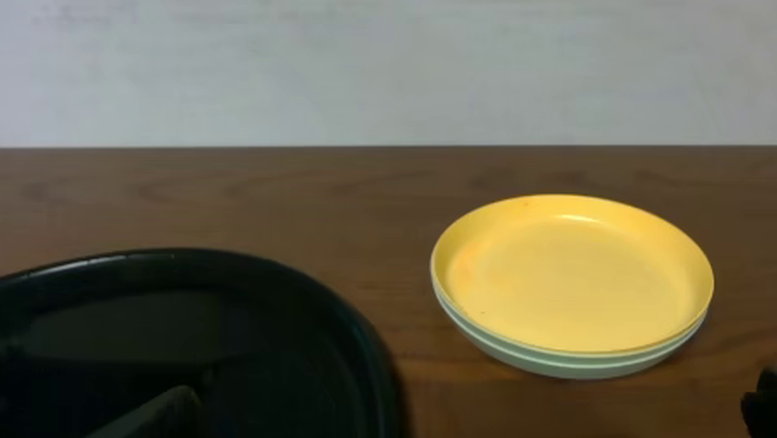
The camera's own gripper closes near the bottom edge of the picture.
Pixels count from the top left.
Measured only along the gripper's pointing direction, how far away from the fingertips is the yellow plate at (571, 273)? In inches, please. Leave out the unit.
10.9
Is the yellow plate sitting left or right of the fingertips?
right
